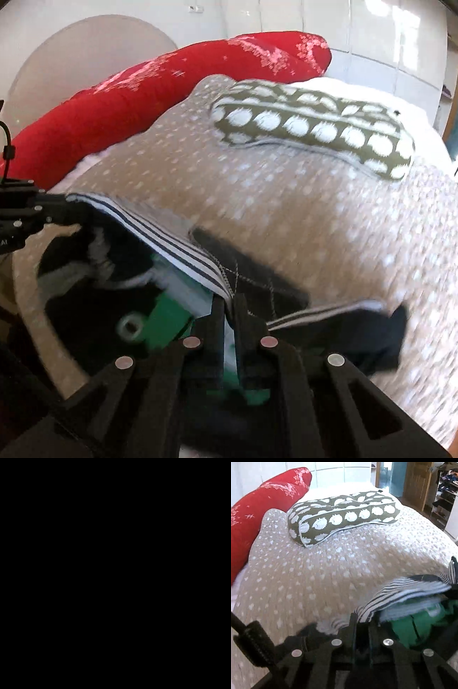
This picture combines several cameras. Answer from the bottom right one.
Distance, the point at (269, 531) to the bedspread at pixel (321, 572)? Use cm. Approx. 33.7 centimeters.
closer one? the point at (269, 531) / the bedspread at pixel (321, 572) The bedspread at pixel (321, 572).
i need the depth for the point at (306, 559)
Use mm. Approx. 359 millimeters.
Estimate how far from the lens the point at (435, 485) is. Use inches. Approx. 55.2 inches.
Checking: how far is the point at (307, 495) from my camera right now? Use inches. Approx. 36.5 inches.
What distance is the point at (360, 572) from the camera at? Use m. Approx. 0.304 meters.
